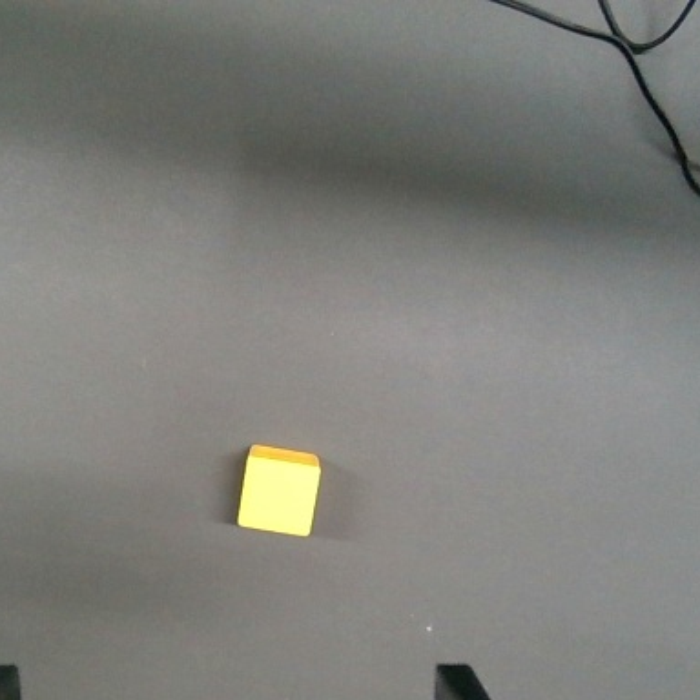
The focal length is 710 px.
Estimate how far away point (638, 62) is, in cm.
48.1
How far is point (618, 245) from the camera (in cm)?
50.0
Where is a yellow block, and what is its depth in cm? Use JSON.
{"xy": [281, 478], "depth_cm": 47.9}
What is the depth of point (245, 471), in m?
0.530
